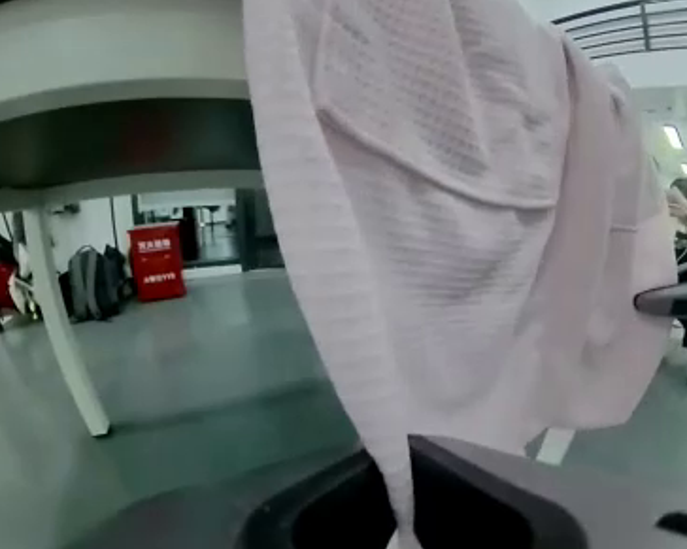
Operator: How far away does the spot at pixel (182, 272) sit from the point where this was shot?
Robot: 2.04 m
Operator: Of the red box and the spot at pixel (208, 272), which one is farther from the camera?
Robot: the spot at pixel (208, 272)
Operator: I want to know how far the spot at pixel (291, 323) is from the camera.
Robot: 1.41 m
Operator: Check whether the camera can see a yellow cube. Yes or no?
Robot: no
